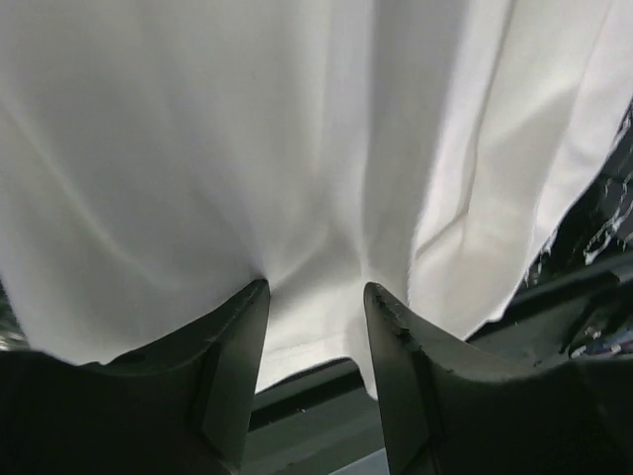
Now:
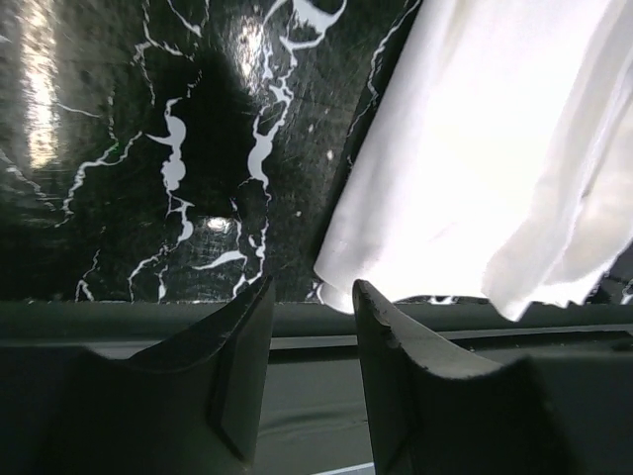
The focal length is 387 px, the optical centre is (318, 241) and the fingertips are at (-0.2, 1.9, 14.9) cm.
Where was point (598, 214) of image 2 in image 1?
[482, 246]
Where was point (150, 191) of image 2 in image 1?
out of view
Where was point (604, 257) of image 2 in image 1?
[501, 294]
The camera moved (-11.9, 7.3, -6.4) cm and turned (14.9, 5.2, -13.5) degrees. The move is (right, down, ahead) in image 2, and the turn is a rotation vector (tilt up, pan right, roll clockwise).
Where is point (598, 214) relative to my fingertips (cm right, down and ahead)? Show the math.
Match in image 1: (482, 246)
Lens distortion: small
Corrected for the turn = (482, 246) rotated by (-14.9, -5.2, 13.5) degrees = (431, 382)
Shift in y = 382 − 214 = 168 px
Pixels from centre = 382 − 241 = 141 px
Depth = (focal length × move down − pixels from centre × move ahead) ÷ shift = (387 × 7.3 − 141 × (-6.4)) ÷ 168 = (2825.1 − (-902.4)) ÷ 168 = 3727.5 ÷ 168 = 22.2 cm
Right of the camera ≈ 16.4 cm
Down from the camera ≈ -1.6 cm
Offset = (right, down, depth) − fingertips = (16.4, -1.6, 22.2) − (-0.2, 1.9, 14.9) = (16.6, -3.5, 7.3) cm
Between the fingers? no
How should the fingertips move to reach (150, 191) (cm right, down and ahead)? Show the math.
Match in image 1: out of view, so can't triangulate
Estimated depth ≈ 14.9 cm
Right of the camera = (x − centre x) × depth ÷ focal length = (150 − 318) × 14.9 ÷ 387 = -6.5 cm
Down from the camera = (y − centre y) × depth ÷ focal length = (191 − 241) × 14.9 ÷ 387 = -1.9 cm
Offset = (right, down, depth) − fingertips = (-6.5, -1.9, 14.9) − (-0.2, 1.9, 14.9) = (-6.3, -3.8, 0.0) cm
Between the fingers? no
